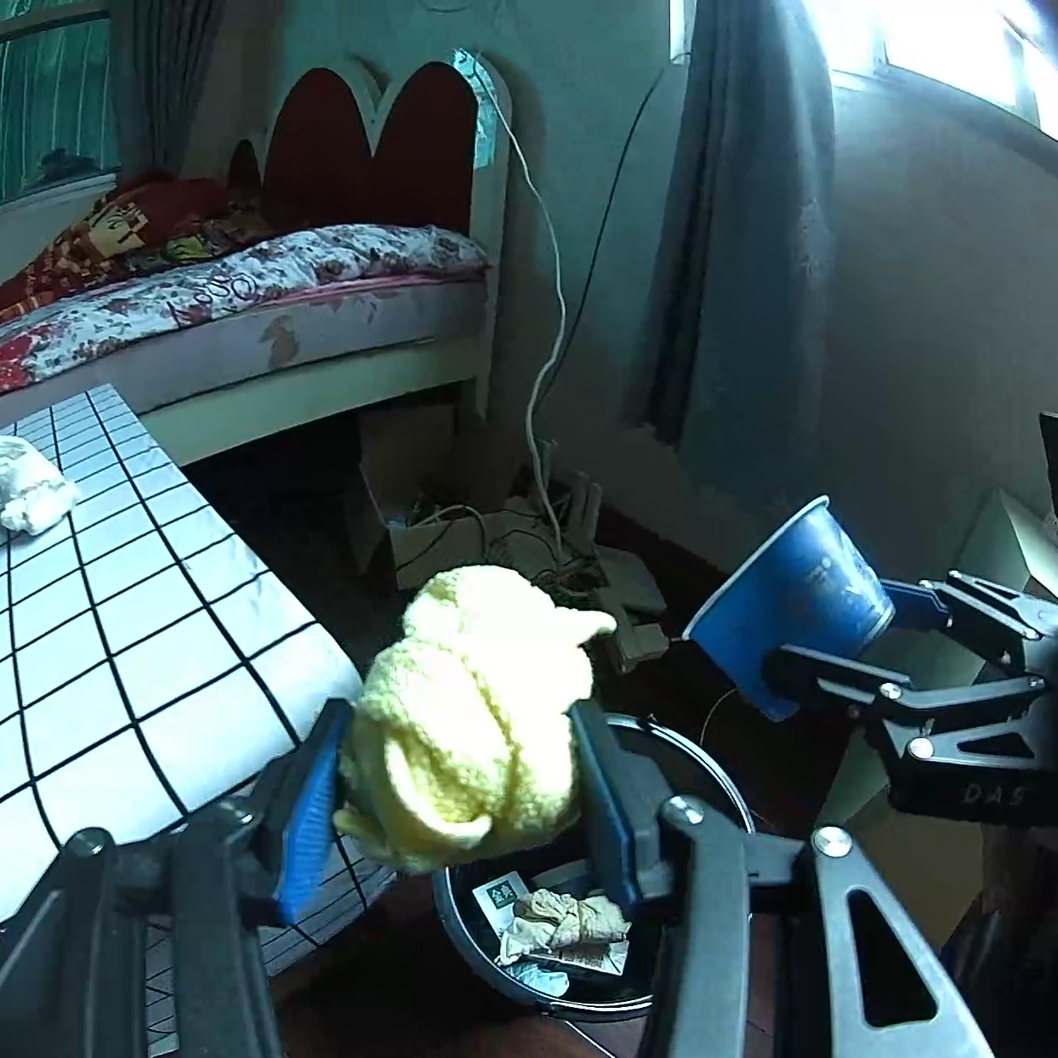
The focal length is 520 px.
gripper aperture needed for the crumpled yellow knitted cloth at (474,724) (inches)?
1.8
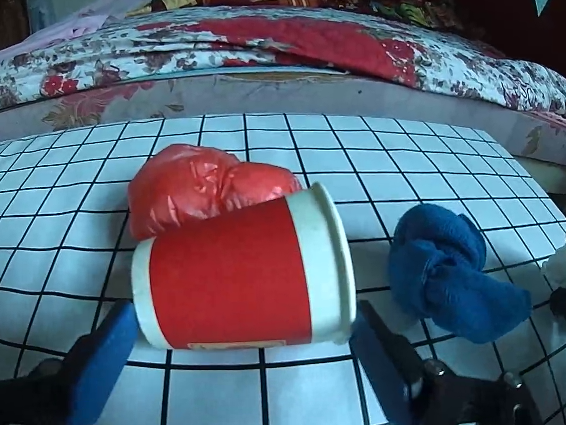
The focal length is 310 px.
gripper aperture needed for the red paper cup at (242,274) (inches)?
2.1
